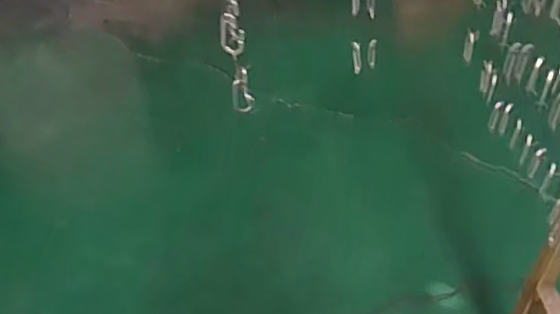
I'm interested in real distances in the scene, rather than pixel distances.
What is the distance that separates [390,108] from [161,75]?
77.1 centimetres

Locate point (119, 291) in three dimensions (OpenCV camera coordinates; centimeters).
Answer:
(-36.9, 30.9, 129.3)

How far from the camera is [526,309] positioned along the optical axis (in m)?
0.976

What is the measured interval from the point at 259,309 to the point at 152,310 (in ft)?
0.784

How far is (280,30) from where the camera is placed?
1968 mm

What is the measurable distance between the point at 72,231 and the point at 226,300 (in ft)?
1.658

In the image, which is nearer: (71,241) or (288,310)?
(288,310)

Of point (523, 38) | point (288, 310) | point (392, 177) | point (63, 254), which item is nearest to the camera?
point (523, 38)

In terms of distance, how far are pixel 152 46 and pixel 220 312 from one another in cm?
104.7

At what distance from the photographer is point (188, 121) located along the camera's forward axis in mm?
1891

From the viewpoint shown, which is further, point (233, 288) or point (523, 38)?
point (233, 288)

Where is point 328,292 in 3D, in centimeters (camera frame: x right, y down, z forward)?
(11.0, 30.6, 127.4)

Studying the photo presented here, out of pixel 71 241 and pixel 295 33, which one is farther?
pixel 295 33

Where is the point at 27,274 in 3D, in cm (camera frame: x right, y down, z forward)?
(-60.0, 27.9, 134.1)

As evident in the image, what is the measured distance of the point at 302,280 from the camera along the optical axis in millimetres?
1280

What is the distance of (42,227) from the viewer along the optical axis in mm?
1530

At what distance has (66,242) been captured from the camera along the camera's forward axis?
4.641 feet

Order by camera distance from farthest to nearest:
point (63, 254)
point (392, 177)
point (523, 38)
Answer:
point (392, 177), point (63, 254), point (523, 38)

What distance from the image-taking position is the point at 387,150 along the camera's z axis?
5.995ft

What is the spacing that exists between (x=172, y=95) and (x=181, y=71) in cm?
8.4

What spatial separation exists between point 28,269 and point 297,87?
3.209 ft

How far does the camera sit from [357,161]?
1856 millimetres

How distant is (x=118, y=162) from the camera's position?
185.6 centimetres
